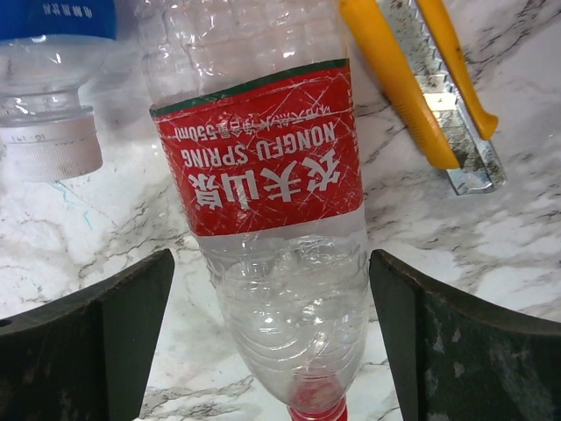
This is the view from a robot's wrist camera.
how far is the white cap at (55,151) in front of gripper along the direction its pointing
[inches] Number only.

0.5

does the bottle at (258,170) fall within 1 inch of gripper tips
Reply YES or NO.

NO

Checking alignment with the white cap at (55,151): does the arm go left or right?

left

